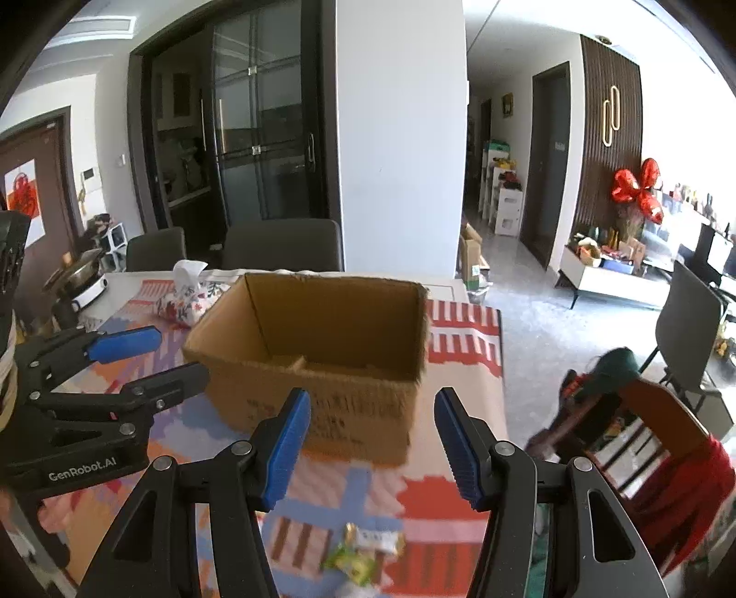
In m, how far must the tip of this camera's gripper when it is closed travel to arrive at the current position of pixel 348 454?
0.194

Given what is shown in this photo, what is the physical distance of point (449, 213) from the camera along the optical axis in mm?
1269

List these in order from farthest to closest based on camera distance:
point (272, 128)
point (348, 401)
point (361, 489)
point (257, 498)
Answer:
point (272, 128) > point (361, 489) > point (348, 401) > point (257, 498)

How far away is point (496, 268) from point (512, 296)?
492 mm

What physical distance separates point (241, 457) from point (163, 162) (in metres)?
3.069

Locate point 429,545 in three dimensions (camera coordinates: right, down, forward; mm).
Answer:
(56, 221, 204)

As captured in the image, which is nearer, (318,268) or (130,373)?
(130,373)

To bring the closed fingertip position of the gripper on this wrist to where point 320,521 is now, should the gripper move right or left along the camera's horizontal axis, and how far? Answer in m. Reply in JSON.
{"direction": "left", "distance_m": 0.053}

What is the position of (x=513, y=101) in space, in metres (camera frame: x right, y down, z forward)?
(1.863, -2.836, 2.583)

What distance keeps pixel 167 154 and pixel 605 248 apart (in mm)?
3954

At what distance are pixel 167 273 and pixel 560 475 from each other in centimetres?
100.7

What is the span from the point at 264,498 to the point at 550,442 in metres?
0.408

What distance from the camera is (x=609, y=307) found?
179.8 cm

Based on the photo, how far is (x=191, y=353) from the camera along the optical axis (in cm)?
22.7

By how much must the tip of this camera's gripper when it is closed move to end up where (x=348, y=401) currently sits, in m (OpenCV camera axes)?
(-0.020, 0.030, 0.085)

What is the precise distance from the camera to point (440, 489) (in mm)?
256

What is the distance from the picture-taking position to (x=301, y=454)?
296 millimetres

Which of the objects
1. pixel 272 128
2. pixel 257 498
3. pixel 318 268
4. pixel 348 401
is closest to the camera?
pixel 257 498

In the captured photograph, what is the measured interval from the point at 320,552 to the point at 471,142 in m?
5.038

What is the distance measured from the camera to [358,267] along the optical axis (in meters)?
1.504

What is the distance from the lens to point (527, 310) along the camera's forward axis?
1.799m

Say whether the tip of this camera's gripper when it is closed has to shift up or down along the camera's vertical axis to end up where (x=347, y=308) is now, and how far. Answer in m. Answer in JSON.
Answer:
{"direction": "up", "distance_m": 0.046}

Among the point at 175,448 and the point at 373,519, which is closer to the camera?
the point at 373,519

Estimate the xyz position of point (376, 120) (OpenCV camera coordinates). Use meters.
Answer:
(0.019, -0.884, 1.055)

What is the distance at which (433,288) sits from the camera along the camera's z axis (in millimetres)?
611

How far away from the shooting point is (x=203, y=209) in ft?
7.026
